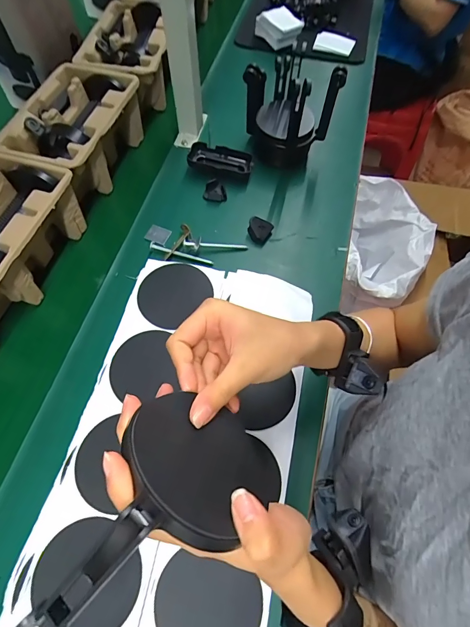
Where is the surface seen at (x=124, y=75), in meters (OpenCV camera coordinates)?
(-0.179, -0.388, 0.580)

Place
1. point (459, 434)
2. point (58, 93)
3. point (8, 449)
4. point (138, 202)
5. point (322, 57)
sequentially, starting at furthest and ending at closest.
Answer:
point (322, 57), point (138, 202), point (58, 93), point (8, 449), point (459, 434)

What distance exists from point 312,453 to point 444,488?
189mm

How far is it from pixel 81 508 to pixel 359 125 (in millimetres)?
757

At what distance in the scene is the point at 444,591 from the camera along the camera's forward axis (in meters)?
0.228

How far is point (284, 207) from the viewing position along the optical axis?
0.598 m

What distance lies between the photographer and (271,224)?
22.19 inches

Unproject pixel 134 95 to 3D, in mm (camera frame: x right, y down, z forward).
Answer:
(-167, -363, 595)

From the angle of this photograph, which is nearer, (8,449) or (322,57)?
(8,449)

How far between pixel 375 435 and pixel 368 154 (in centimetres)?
123.2

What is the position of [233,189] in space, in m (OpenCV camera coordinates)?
(-0.003, -0.210, 0.602)

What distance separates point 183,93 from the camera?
23.60 inches

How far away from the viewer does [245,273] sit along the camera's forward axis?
0.470 metres

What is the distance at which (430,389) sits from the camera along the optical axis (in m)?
0.277

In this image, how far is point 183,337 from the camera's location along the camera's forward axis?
0.262 metres

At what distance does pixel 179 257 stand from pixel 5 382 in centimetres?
30.6

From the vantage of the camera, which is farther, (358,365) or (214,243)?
(214,243)

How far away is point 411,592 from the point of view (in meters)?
0.247

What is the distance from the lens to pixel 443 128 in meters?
1.167

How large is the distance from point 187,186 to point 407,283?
0.532m

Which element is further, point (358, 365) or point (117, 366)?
point (117, 366)

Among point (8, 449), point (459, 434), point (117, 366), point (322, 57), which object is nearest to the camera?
point (459, 434)

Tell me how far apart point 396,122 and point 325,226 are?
79.4 centimetres
